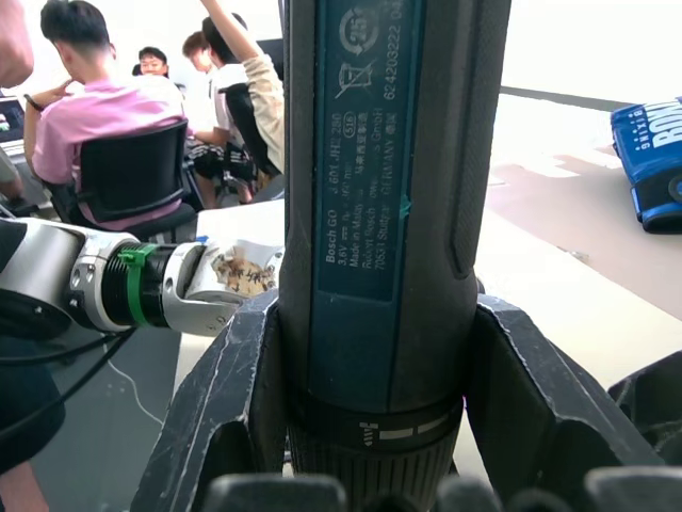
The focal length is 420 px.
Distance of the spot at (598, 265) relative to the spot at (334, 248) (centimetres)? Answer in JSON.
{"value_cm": 42.0}
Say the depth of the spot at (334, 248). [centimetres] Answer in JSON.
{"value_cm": 6.6}
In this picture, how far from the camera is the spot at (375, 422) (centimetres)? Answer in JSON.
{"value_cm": 7.4}
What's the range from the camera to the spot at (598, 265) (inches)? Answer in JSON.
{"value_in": 15.8}
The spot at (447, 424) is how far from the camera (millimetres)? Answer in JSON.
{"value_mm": 79}
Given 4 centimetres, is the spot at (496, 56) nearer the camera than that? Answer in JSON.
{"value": false}
